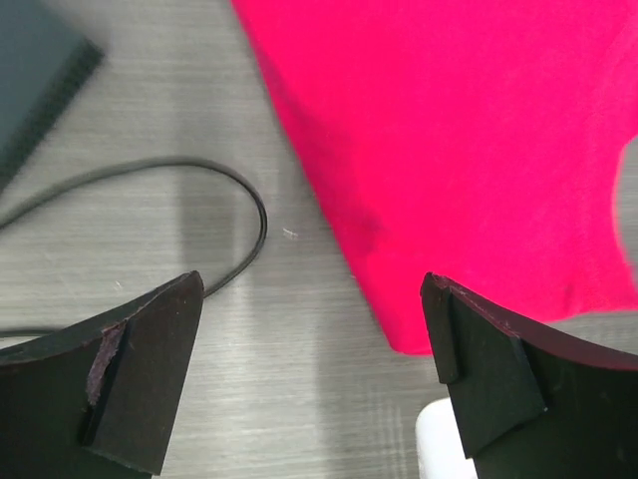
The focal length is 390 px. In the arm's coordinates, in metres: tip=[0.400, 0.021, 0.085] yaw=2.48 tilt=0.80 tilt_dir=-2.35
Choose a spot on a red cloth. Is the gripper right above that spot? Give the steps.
Red cloth: at (479, 150)
Going straight down, the gripper lands at: (300, 261)
Offset right in the picture ~ 0.095 m
Offset up in the picture ~ 0.061 m
Picture right, in the arm's axes = (cos(yaw), sin(yaw)) = (cos(2.48), sin(2.48)) = (-0.789, 0.614)
Picture up, in the arm's axes = (-sin(yaw), cos(yaw)) = (-0.614, -0.789)
Move = offset right * picture right + offset up * picture up = 0.095 * (-0.789, 0.614) + 0.061 * (-0.614, -0.789) = (-0.112, 0.010) m
Goal = tip + move = (0.400, 0.021) + (-0.112, 0.010) = (0.288, 0.031) m
Length of the move = sqrt((-0.112)**2 + 0.010**2) = 0.112 m
Lined up (within 0.02 m)? 0.112 >= 0.02, so no
